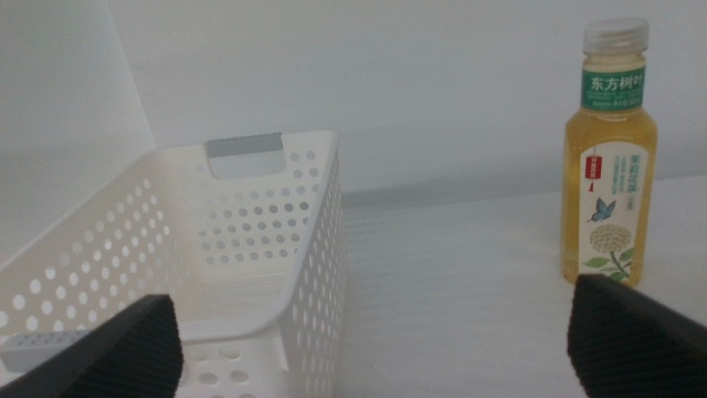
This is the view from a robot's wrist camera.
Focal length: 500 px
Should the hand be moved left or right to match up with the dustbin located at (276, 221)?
left
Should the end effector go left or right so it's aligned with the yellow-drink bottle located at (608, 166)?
right
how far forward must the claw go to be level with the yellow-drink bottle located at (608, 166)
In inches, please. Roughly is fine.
10 inches
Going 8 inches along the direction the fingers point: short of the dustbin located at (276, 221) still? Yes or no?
yes
